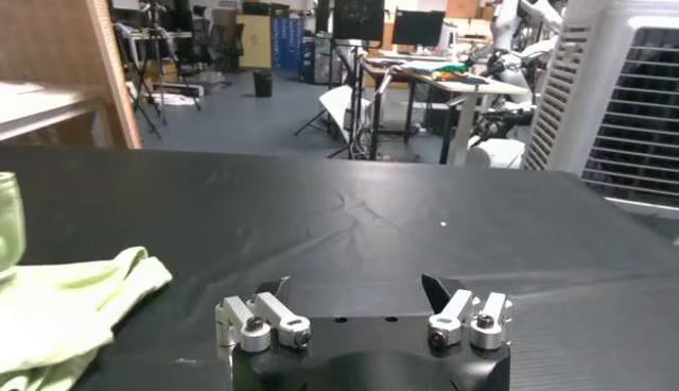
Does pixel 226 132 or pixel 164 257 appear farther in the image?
pixel 226 132

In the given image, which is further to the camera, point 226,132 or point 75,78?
point 226,132

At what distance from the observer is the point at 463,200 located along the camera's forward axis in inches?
19.05

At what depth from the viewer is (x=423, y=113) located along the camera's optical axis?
12.895ft

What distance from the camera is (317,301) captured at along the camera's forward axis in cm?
29.9

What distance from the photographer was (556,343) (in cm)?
27.1

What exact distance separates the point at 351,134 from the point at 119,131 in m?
1.421

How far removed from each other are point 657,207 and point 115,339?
1264 mm

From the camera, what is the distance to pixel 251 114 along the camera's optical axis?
407.9 centimetres

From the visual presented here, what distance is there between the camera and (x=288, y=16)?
6.900m

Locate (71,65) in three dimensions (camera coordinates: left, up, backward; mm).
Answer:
(1008, 506, -1291)

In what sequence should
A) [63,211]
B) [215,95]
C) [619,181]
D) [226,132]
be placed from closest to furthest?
[63,211] < [619,181] < [226,132] < [215,95]

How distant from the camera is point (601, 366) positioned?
0.835 ft

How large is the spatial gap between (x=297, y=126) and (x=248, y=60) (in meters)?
4.384

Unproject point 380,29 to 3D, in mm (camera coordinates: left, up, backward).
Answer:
(-216, 953, -1933)

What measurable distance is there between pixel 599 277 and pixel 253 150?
9.448 feet

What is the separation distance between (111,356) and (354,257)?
21.5 centimetres

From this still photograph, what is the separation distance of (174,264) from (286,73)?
7.257 m

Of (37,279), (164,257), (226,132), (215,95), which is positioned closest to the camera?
(37,279)

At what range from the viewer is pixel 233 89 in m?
5.328

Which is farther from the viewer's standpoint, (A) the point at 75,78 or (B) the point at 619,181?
(A) the point at 75,78

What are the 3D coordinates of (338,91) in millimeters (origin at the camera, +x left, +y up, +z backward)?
(23, 1027, -3292)

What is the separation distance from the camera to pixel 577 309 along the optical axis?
0.305 meters
